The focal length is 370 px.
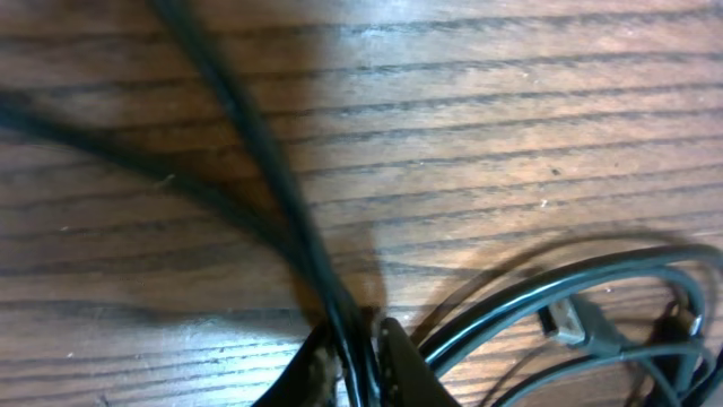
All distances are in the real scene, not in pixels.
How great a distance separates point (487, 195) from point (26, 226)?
9.7 cm

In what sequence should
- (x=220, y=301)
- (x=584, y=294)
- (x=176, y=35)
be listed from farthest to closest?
(x=584, y=294) > (x=220, y=301) > (x=176, y=35)

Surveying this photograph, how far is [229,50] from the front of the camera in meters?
0.07

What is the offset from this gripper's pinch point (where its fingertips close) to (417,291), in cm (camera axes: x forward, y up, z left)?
(0.2, 1.1, -1.5)

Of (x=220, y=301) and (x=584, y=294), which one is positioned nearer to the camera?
(x=220, y=301)

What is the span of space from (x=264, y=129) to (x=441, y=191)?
42mm

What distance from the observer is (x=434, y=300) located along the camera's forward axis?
0.326 feet

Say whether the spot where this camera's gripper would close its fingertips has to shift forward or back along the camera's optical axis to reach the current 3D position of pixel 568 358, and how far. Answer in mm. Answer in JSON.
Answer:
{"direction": "forward", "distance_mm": 28}

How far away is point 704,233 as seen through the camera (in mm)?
117

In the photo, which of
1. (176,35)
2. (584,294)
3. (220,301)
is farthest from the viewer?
(584,294)

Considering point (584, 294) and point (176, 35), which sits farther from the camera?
point (584, 294)

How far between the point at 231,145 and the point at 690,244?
142 mm

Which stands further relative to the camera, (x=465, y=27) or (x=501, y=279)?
(x=501, y=279)

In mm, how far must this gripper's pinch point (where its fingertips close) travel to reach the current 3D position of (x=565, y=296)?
63

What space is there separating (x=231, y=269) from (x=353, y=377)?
43 millimetres

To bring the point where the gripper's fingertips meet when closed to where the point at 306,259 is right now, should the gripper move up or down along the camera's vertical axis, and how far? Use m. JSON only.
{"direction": "up", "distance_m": 0.021}

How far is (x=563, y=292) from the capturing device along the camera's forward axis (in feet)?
0.35

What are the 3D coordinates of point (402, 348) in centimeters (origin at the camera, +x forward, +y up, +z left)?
(7.3, -2.9, -0.8)

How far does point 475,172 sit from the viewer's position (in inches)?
3.44

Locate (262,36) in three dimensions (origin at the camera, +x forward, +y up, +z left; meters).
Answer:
(0.066, 0.030, 0.018)

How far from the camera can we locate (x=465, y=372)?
4.45 inches

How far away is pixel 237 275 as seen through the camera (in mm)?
82

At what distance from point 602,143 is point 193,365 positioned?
11.7 cm

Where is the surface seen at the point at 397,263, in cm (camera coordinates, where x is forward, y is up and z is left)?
(9.2, -1.5, -0.9)

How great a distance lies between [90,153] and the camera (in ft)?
0.22

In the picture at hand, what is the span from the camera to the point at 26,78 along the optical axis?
6.0cm

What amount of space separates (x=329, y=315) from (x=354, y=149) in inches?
1.61
